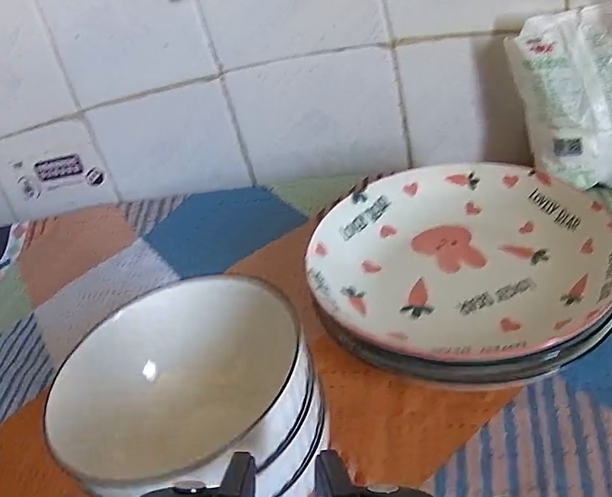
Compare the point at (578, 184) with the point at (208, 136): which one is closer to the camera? That would be the point at (578, 184).
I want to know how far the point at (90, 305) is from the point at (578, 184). About 42.1cm apart.
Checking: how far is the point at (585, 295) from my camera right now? It's roughly 30.2cm from the lens.
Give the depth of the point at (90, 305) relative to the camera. Its depth is about 46.0cm.
